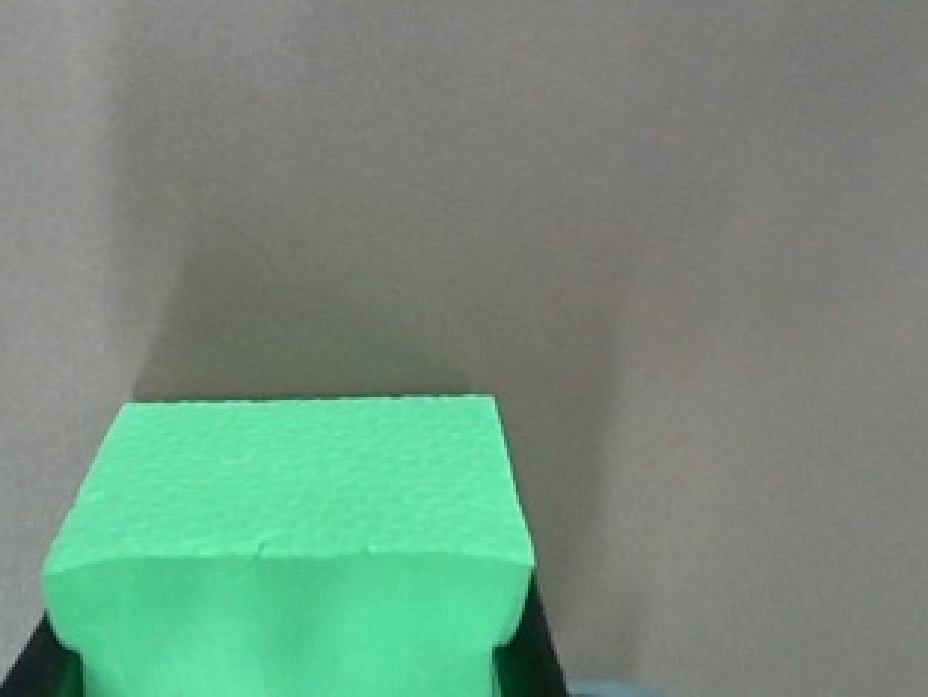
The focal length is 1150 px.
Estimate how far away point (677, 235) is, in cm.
18.8
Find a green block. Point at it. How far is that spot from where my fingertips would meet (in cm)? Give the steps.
Where the fingertips would meet: at (299, 621), depth ≈ 16.4 cm
Green block: at (286, 582), depth ≈ 12.6 cm
Ahead = object depth − fingertip depth = 12.6 − 16.4 = -3.8 cm
Right of the fingertips ≈ 0.1 cm
Down from the fingertips ≈ -1.8 cm
Distance = √(ahead² + right² + down²) = √((-3.8)² + 0.1² + (-1.8)²) = 4.2 cm
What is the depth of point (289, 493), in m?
0.144
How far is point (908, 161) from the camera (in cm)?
18.7
